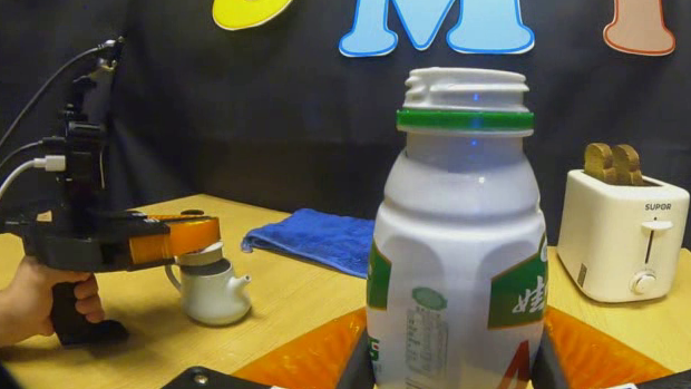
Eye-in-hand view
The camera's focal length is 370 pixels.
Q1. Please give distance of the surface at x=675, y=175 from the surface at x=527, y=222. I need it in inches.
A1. 24.8 in.

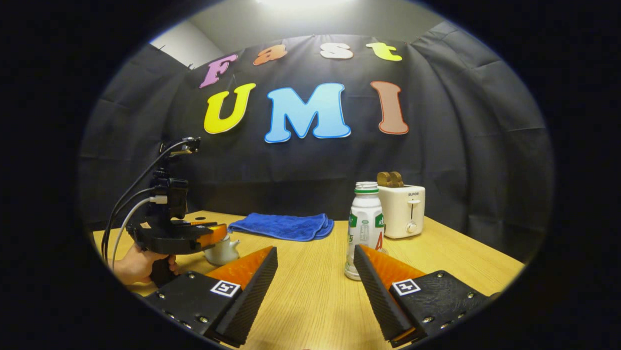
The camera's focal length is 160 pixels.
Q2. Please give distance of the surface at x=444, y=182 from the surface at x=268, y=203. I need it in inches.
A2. 32.4 in.

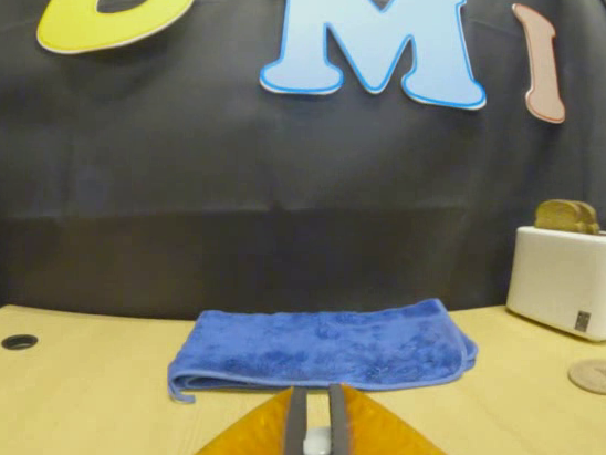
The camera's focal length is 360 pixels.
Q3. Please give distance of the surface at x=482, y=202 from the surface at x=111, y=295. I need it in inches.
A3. 25.0 in.

